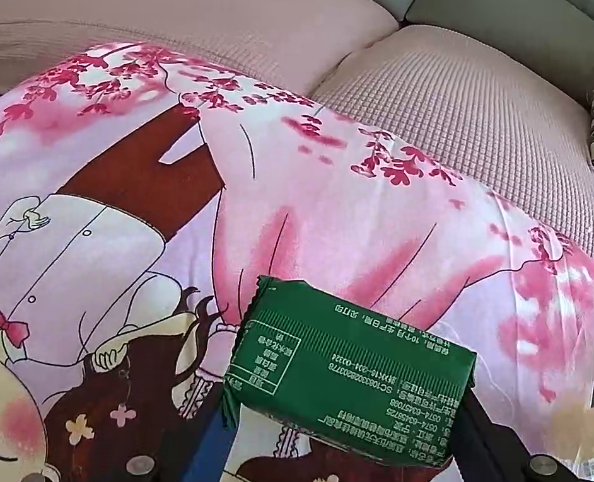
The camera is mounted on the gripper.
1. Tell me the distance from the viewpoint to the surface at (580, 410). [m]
0.183
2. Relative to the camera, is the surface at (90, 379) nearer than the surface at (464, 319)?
yes
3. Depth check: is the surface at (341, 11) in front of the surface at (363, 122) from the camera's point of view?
no
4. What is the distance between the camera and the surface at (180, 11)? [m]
0.441
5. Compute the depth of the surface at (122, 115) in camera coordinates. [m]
0.245
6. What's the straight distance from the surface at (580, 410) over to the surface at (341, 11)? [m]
0.657
